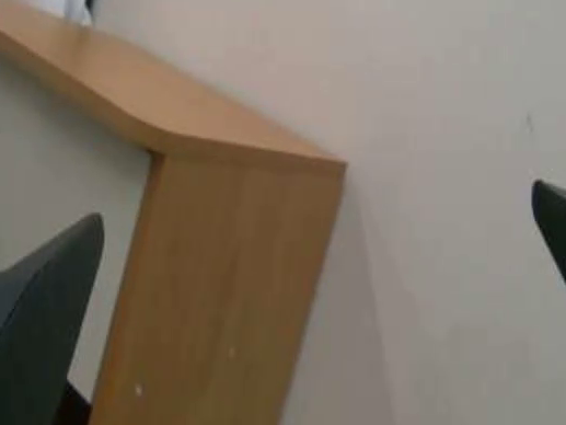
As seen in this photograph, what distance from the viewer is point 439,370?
1.937ft

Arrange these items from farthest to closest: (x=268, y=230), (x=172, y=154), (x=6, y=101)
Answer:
(x=268, y=230) → (x=6, y=101) → (x=172, y=154)

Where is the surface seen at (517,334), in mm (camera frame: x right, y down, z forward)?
(239, 93, 551)

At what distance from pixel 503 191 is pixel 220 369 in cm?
31.9

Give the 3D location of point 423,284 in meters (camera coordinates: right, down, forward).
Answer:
(0.155, 0.059, 0.598)

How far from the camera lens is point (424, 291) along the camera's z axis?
23.51 inches

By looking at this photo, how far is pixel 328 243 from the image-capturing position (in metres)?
0.65

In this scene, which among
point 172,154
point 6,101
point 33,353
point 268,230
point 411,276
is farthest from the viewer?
point 411,276

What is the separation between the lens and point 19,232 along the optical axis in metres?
0.42

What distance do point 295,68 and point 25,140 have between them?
0.35 metres

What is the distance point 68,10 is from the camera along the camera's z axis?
0.78m

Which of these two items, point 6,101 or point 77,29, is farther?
point 77,29

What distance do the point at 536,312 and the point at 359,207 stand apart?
0.20m

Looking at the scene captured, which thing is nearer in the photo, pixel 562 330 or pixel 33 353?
pixel 33 353

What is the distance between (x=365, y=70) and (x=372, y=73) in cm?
1.0

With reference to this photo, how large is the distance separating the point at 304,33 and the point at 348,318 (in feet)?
0.88

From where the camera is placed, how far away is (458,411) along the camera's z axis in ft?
1.91

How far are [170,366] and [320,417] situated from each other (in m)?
0.28

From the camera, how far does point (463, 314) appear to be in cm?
57.6

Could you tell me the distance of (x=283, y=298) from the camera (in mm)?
585

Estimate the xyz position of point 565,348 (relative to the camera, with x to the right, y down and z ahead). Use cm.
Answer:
(27.7, 10.0, 53.0)

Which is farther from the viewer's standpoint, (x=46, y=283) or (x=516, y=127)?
(x=516, y=127)

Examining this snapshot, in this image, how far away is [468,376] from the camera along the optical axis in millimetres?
576
